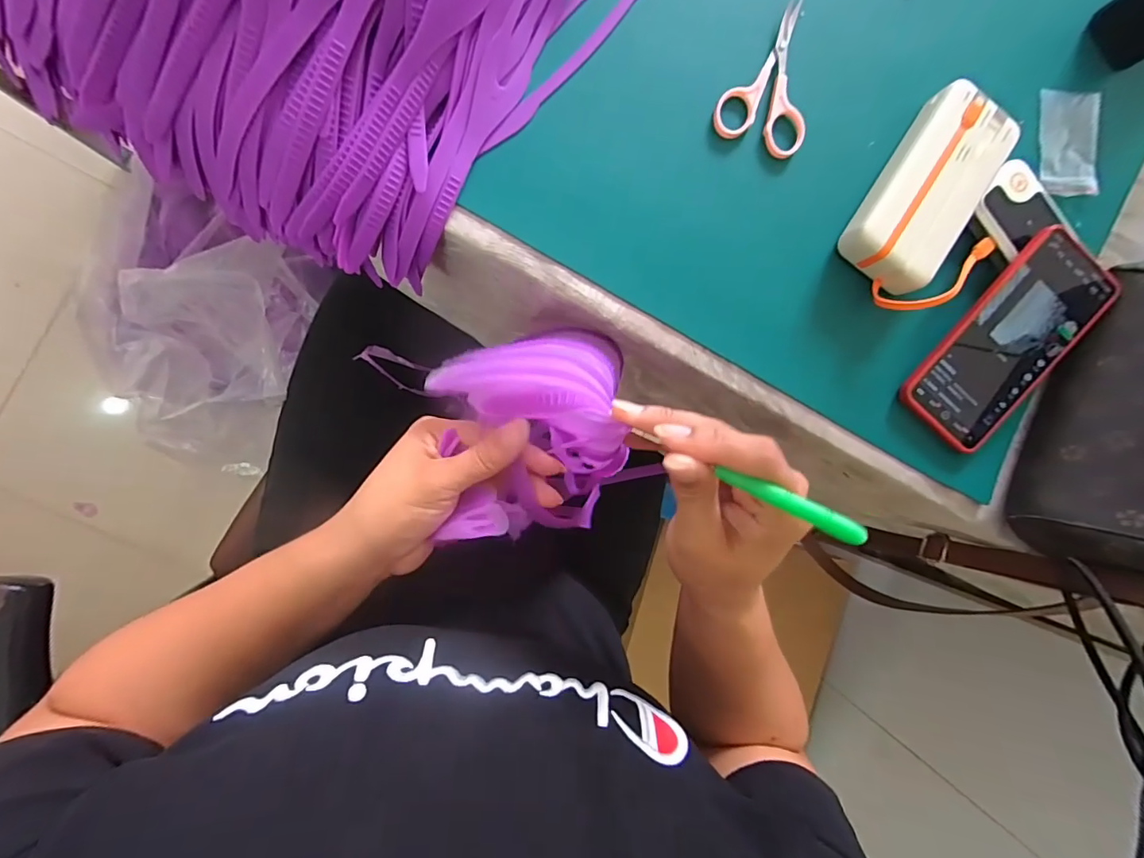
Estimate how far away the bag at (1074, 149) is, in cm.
38.7
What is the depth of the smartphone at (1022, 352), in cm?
36.5
